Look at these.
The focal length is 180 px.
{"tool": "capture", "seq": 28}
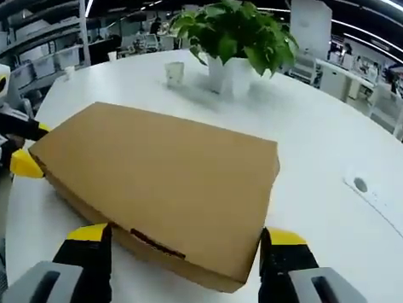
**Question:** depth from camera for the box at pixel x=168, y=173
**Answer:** approx. 142 millimeters

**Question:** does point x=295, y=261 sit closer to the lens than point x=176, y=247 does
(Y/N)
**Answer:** Y

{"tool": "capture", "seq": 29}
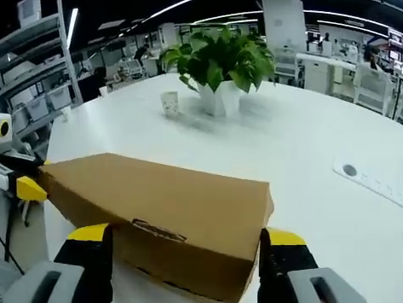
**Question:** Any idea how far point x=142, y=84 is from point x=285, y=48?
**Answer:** approx. 4662 millimeters

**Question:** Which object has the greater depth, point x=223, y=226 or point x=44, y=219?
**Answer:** point x=44, y=219

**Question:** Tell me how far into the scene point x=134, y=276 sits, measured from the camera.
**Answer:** approx. 202 millimeters

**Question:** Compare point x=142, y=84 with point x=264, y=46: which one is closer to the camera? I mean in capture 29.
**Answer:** point x=264, y=46

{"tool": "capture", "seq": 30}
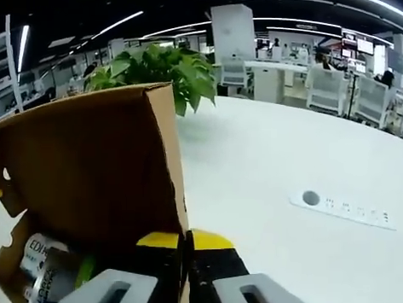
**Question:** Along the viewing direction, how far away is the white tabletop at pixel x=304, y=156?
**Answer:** approx. 436 millimeters

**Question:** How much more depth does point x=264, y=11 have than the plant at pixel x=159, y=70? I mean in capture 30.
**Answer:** approx. 3970 millimeters

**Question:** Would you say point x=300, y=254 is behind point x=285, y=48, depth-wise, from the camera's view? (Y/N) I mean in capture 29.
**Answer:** N

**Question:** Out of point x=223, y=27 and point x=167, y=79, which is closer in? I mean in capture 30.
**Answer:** point x=167, y=79

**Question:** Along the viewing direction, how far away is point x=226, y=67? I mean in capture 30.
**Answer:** approx. 2927 millimeters

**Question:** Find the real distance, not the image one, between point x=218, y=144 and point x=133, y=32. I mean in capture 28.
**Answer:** approx. 6055 millimeters

